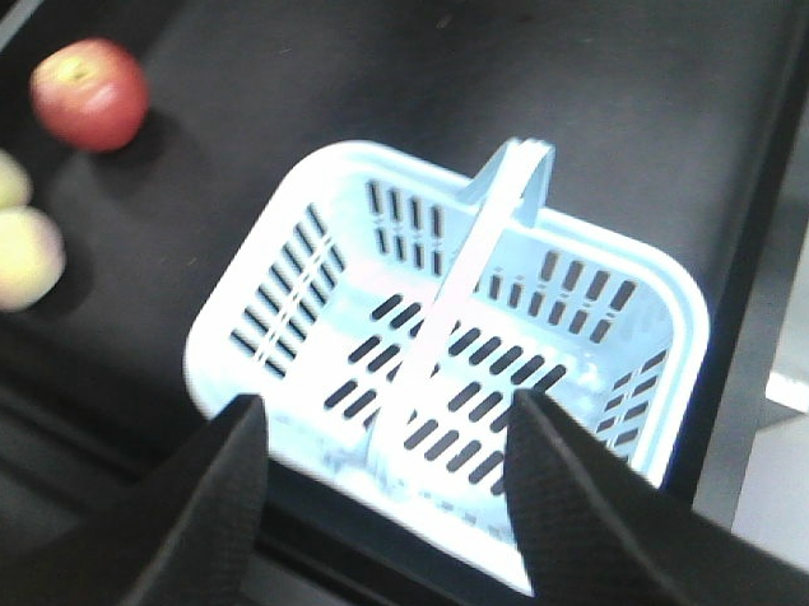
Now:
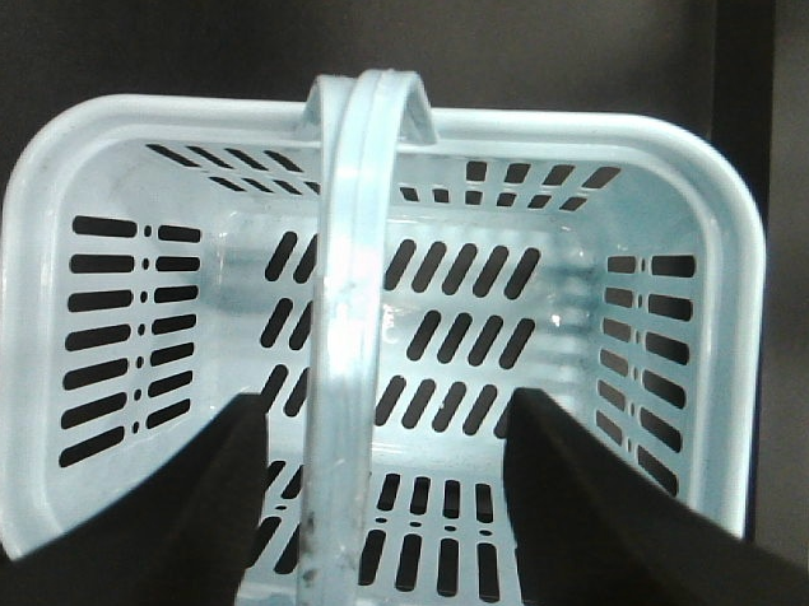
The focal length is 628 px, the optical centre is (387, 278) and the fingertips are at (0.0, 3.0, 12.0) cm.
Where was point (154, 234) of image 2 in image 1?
[329, 245]
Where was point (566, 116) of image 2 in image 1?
[618, 237]
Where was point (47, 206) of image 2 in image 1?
[304, 189]
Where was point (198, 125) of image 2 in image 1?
[406, 176]
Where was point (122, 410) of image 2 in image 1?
[262, 337]
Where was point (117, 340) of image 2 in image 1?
[284, 291]
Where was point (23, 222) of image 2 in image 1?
[290, 189]
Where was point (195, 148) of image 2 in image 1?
[392, 193]
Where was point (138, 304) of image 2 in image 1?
[301, 280]
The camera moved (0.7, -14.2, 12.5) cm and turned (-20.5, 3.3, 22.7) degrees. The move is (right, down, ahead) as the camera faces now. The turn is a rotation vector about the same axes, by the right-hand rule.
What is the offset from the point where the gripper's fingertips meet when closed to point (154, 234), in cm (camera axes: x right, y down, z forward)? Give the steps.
In image 1: (329, 245)
Lens distortion: small
Corrected for the turn = (329, 245) rotated by (20.5, -3.3, -22.7) degrees = (231, 46)
Disparity in y = 46 - 234 = -188 px
Pixels from centre = 46 - 278 = -232 px
Depth = (focal length · move down - pixels from centre · move ahead) / disparity = (628 · (-14.2) - (-232) · 12.5) / (-188) = (-8917.6 - (-2900)) / (-188) = -6017.6 / (-188) = 32.0 cm
Right of the camera = (x - centre x) · depth / focal length = (154 - 387) · 32.0 / 628 = -11.9 cm
Down from the camera = (y - centre y) · depth / focal length = (234 - 278) · 32.0 / 628 = -2.2 cm
From the fingertips = (right, down, depth) - fingertips = (-11.9, -2.2, 32.0) - (0.0, 3.0, 12.0) = (-11.9, -5.2, 20.0) cm
Between the fingers? no
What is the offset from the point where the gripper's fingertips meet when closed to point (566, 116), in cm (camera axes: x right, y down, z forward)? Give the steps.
In image 1: (618, 237)
Lens distortion: small
Corrected for the turn = (618, 237) rotated by (20.5, -3.3, -22.7) degrees = (519, -88)
Disparity in y = -88 - 116 = -204 px
Pixels from centre = -88 - 278 = -366 px
Depth = (focal length · move down - pixels from centre · move ahead) / disparity = (628 · (-14.2) - (-366) · 12.5) / (-204) = (-8917.6 - (-4575)) / (-204) = -4342.6 / (-204) = 21.3 cm
Right of the camera = (x - centre x) · depth / focal length = (566 - 387) · 21.3 / 628 = 6.1 cm
Down from the camera = (y - centre y) · depth / focal length = (116 - 278) · 21.3 / 628 = -5.5 cm
From the fingertips = (right, down, depth) - fingertips = (6.1, -5.5, 21.3) - (0.0, 3.0, 12.0) = (6.1, -8.5, 9.3) cm
Between the fingers? no
